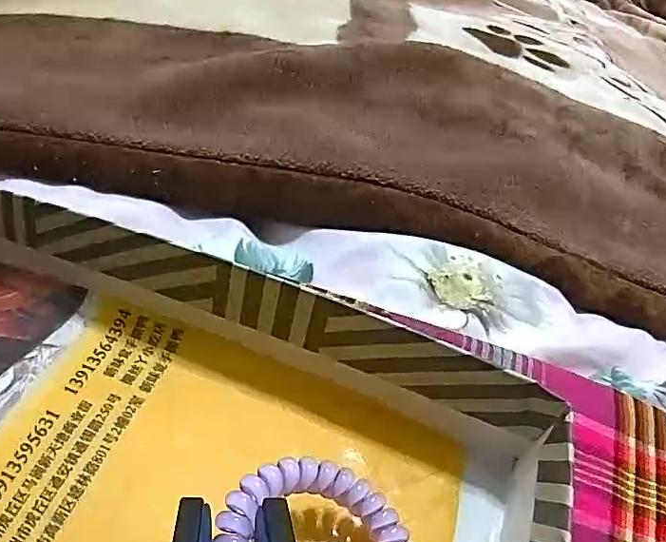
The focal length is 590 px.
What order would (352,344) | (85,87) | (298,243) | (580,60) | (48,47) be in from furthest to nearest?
(580,60) → (48,47) → (85,87) → (298,243) → (352,344)

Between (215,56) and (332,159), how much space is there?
0.586 ft

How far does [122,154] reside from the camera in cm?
32.4

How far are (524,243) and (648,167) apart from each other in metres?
0.28

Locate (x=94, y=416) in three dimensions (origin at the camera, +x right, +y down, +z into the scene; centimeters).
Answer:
(-6.8, 4.1, 15.3)

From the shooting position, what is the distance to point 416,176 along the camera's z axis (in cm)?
37.0

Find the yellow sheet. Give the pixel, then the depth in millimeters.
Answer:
[250, 399], 169 millimeters

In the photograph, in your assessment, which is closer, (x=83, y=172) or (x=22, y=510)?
(x=22, y=510)

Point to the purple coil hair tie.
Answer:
(329,487)

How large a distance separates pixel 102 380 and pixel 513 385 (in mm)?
120

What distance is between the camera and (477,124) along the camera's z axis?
0.47m

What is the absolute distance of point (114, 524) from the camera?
0.13 metres

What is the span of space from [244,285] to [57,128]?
0.794 feet

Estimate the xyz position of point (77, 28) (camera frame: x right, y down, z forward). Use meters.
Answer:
(-0.224, -0.237, 0.478)

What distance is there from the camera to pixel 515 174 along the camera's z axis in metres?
0.43

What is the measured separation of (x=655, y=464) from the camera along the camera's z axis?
0.19 m

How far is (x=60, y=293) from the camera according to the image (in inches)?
7.28

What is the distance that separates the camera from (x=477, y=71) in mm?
547
